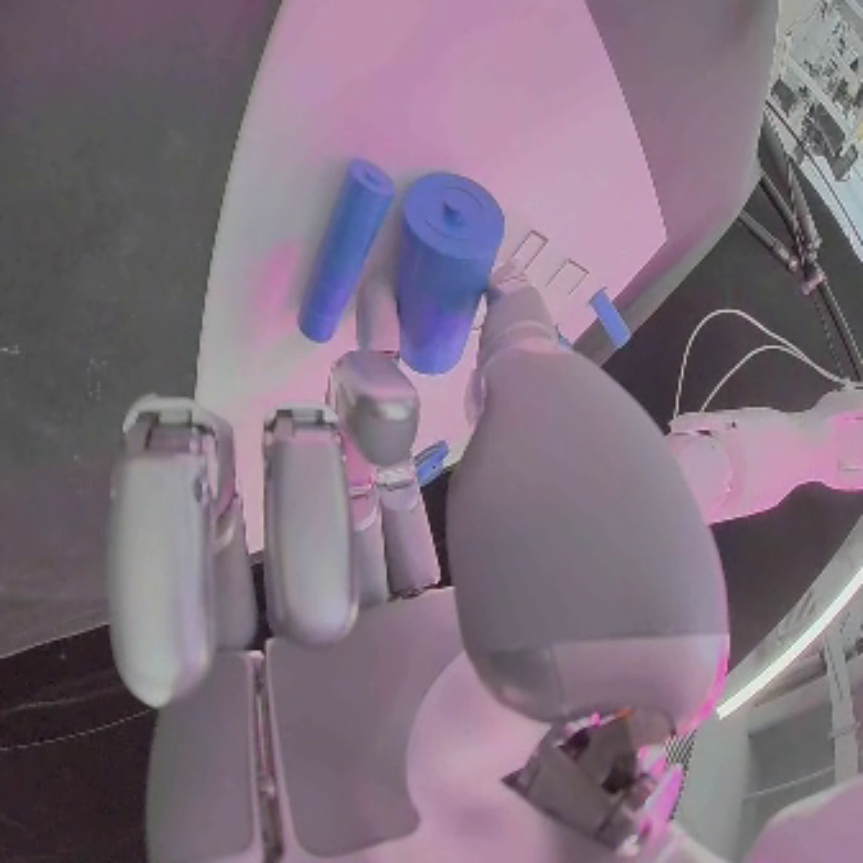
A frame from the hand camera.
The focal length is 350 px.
Camera-to-blue rod near (x=346, y=244) range? [mm]
~94 mm.
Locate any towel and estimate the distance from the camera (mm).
No towel in view.
